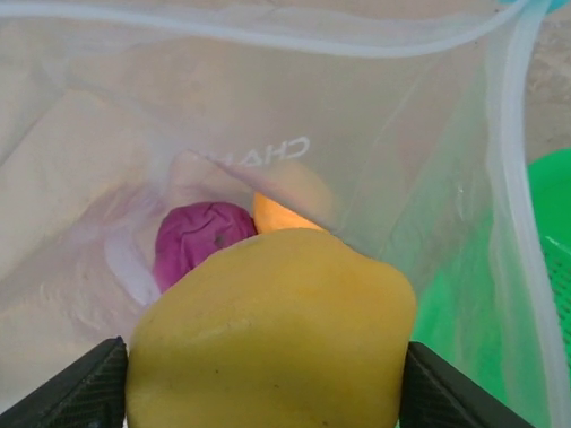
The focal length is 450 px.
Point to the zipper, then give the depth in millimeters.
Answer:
(183, 29), 428 millimeters

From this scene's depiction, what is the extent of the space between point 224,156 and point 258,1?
0.17 m

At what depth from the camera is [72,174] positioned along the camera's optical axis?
39.4cm

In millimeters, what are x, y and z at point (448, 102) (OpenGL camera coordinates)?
(138, 95, -385)

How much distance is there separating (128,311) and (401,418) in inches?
12.46

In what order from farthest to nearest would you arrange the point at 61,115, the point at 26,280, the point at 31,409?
the point at 61,115, the point at 26,280, the point at 31,409

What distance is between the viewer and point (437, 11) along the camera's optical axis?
1.369 feet

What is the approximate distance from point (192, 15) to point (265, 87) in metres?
0.11

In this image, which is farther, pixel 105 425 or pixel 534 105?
pixel 534 105

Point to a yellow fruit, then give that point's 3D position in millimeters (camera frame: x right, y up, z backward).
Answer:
(268,359), at (-3, -27, -83)

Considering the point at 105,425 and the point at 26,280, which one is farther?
the point at 26,280

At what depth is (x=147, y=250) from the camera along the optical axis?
0.37m

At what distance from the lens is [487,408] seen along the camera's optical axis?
7.0cm

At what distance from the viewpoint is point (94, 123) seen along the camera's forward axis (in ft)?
1.35

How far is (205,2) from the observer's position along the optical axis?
43.5 centimetres

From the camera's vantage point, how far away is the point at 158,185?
38.4 cm

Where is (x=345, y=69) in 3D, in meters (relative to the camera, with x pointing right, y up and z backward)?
(0.054, 0.131, -0.405)

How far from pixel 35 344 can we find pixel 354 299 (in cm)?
36.7

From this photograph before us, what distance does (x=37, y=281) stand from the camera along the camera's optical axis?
37.7 cm
